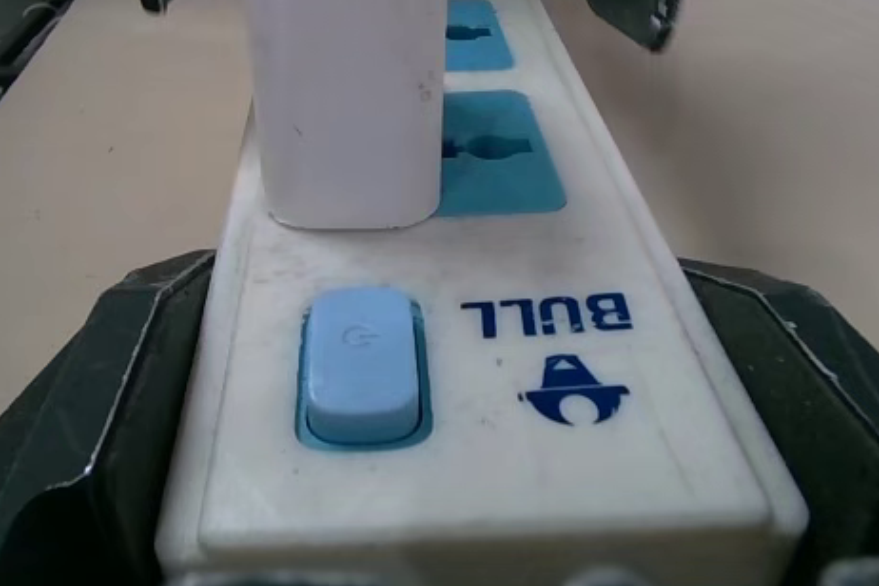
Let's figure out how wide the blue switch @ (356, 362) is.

1.1 cm

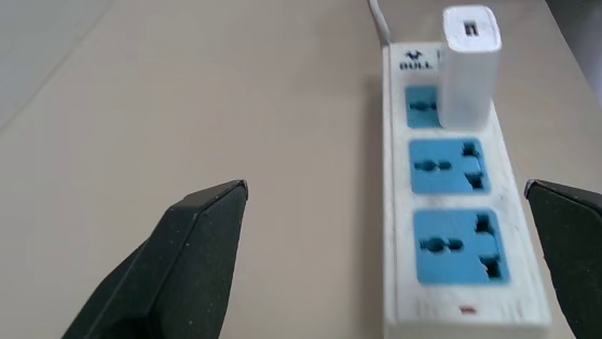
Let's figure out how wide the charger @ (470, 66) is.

2.5 cm

